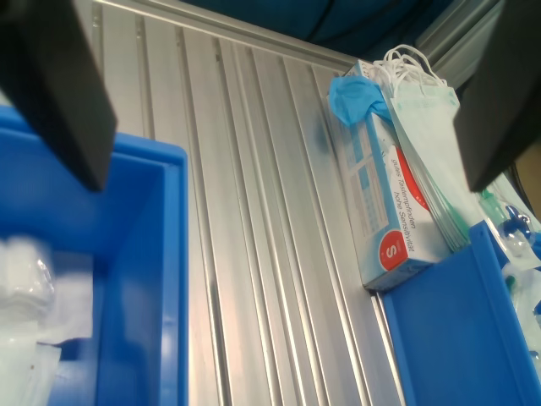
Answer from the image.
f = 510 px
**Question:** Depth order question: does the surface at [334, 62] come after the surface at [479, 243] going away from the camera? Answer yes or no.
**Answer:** yes

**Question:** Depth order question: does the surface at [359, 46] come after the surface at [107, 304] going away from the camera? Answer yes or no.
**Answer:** yes

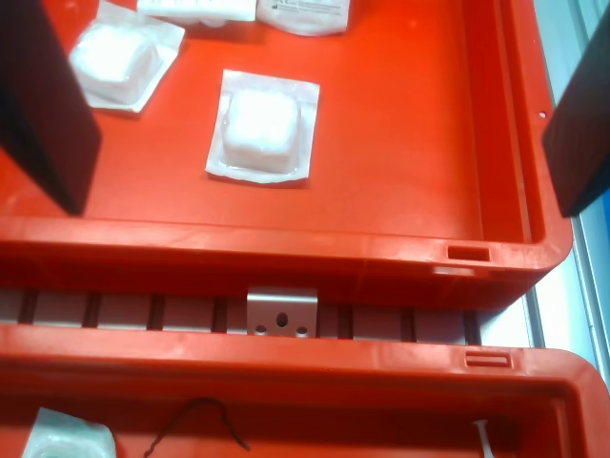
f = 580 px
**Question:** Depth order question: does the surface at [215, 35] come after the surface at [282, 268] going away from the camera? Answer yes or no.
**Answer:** yes

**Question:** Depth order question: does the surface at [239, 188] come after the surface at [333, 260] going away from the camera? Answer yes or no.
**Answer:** yes

